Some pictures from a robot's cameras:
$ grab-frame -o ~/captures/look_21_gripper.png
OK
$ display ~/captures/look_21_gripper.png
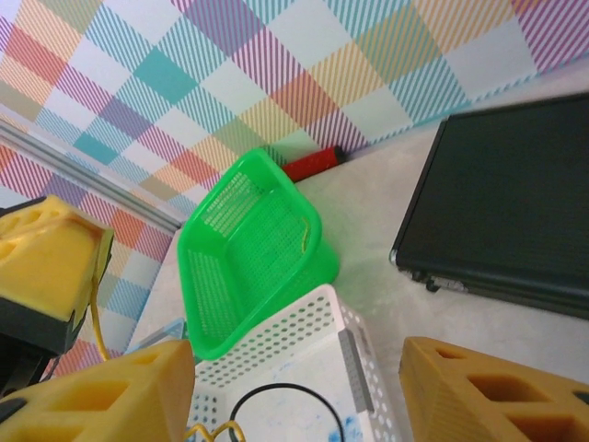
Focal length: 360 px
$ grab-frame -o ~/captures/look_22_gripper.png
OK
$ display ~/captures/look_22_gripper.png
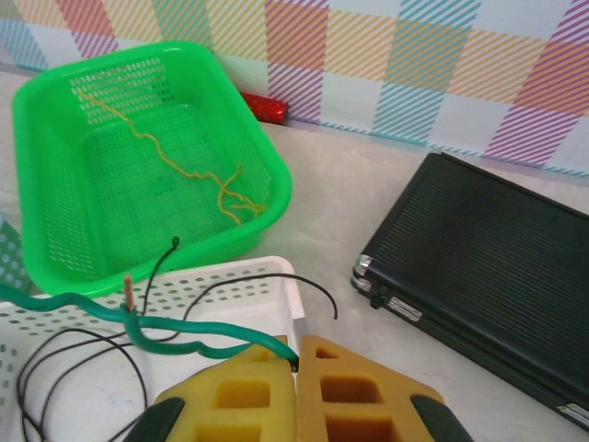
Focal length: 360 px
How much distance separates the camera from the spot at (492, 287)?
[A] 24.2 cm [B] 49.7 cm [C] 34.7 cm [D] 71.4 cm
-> [C]
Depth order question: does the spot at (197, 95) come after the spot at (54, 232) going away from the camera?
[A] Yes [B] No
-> [A]
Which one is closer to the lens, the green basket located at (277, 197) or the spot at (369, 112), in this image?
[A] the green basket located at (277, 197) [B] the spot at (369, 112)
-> [A]
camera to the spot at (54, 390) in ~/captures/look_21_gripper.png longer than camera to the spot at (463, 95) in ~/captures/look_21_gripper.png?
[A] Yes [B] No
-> [B]
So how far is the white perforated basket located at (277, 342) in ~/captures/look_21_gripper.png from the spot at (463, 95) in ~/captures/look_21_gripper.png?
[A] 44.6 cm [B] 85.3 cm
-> [A]
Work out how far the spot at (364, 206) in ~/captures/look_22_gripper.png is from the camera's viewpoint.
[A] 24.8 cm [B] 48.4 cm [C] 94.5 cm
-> [B]
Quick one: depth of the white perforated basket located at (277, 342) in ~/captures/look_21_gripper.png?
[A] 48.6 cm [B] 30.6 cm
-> [A]
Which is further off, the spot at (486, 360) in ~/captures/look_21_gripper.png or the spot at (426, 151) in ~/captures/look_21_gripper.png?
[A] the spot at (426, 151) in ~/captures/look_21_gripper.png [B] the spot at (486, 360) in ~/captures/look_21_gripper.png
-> [A]
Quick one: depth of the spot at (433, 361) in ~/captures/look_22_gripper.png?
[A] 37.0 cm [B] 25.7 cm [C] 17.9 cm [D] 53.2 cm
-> [A]
